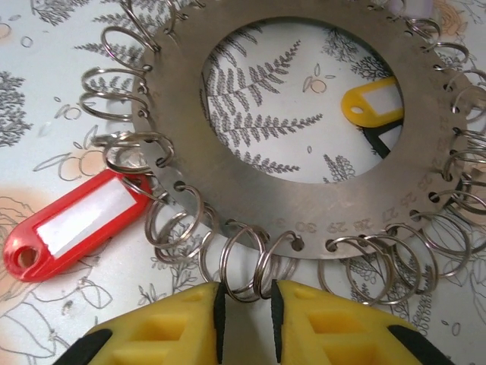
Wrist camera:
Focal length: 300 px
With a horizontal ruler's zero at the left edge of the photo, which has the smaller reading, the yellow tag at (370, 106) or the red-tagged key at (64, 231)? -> the red-tagged key
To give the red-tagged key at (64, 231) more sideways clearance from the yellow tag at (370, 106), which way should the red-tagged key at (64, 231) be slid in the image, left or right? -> left
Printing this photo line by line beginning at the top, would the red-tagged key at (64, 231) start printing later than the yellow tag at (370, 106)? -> yes
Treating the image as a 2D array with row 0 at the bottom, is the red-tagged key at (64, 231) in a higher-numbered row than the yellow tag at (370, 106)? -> no
